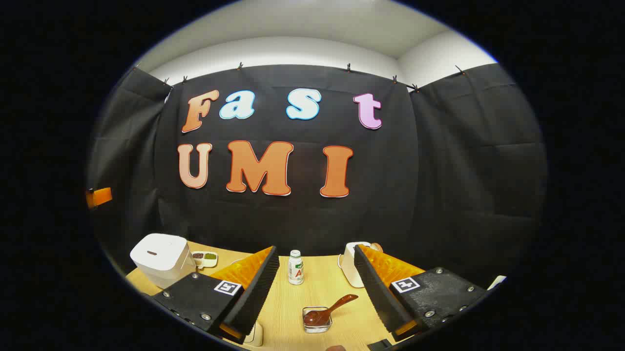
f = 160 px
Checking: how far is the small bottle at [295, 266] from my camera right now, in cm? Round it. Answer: 47 centimetres
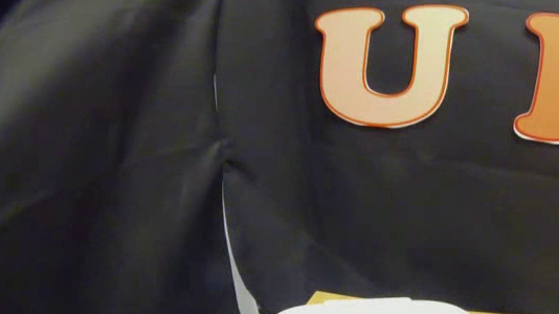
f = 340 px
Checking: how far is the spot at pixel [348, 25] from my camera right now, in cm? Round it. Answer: 67 centimetres
